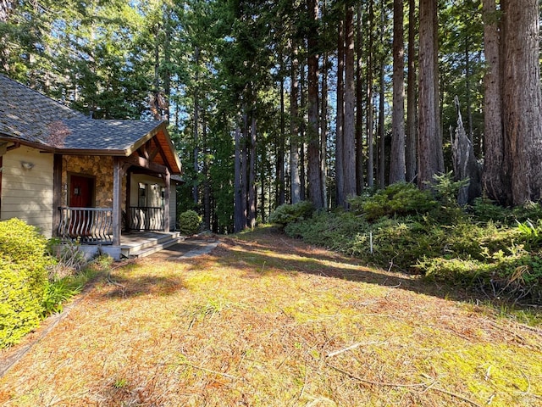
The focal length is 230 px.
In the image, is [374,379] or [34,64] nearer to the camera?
[374,379]

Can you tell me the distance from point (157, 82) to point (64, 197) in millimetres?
12524

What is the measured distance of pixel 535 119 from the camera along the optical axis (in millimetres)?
5191

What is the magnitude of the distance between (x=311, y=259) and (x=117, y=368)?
14.4ft

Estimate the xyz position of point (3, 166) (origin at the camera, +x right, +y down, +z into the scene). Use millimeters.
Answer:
(-5847, -806, 5125)

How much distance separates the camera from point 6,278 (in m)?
2.47

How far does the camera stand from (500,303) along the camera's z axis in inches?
125

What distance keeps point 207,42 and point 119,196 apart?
12407 millimetres

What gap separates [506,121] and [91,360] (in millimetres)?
8824

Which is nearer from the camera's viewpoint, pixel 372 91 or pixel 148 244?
pixel 148 244

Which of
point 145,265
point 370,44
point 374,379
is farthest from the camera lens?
point 370,44

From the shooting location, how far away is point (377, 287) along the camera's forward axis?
12.4ft

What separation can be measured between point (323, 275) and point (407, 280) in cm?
150

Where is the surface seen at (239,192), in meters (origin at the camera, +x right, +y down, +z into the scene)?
(-2.09, -0.70, 15.44)

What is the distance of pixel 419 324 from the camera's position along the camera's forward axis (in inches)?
101

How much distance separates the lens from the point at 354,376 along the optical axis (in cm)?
184

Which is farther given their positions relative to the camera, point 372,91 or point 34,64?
point 372,91

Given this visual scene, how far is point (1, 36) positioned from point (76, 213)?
38.9 feet

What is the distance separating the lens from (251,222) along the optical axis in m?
14.8

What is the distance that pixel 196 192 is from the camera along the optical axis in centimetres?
1816

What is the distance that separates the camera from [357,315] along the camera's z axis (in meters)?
2.77

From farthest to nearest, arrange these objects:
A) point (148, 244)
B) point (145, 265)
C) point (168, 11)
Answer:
point (168, 11)
point (148, 244)
point (145, 265)

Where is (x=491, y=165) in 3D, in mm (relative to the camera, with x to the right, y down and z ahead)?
(5520, -943, 5859)
